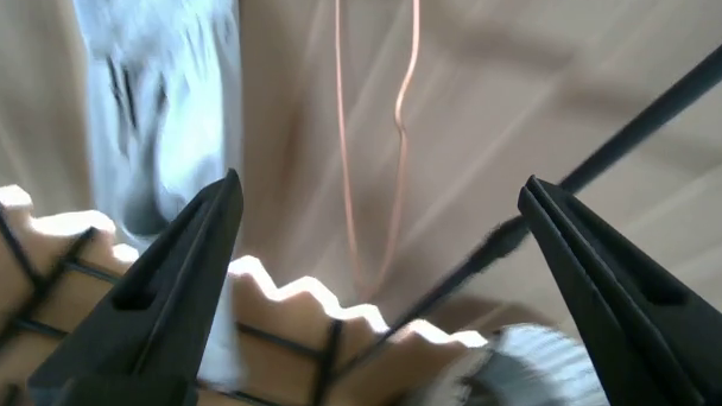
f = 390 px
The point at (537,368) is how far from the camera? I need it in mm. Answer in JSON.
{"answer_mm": 987}
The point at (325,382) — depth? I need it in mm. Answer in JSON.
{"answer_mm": 1065}
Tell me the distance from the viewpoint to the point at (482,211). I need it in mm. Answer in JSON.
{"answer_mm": 780}
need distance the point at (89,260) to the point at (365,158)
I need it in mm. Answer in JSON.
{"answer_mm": 850}
